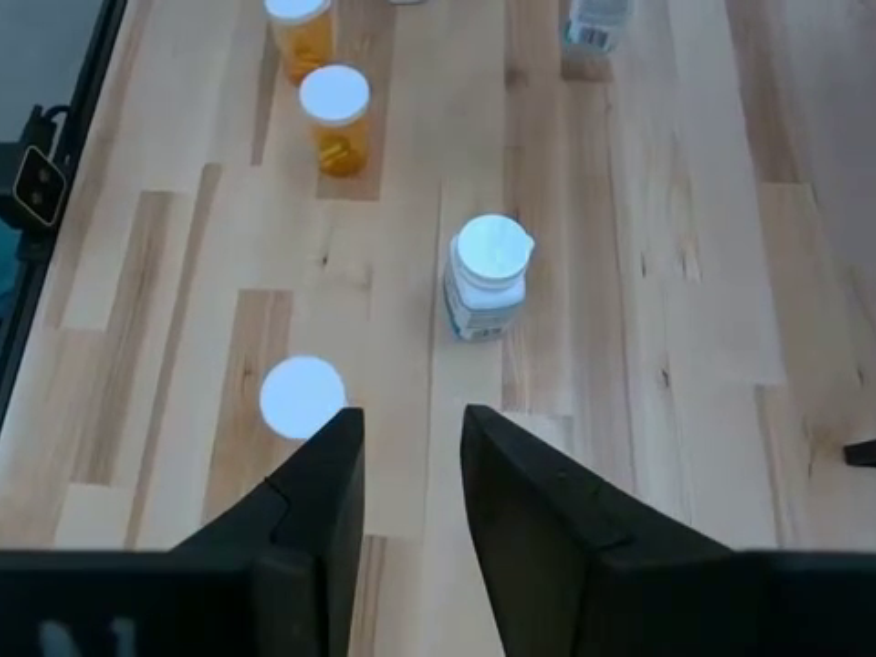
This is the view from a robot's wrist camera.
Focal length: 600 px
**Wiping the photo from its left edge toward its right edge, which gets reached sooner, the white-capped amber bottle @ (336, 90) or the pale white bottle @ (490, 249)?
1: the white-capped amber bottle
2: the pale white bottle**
1

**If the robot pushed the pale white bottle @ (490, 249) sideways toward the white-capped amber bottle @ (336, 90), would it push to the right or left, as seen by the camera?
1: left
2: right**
1

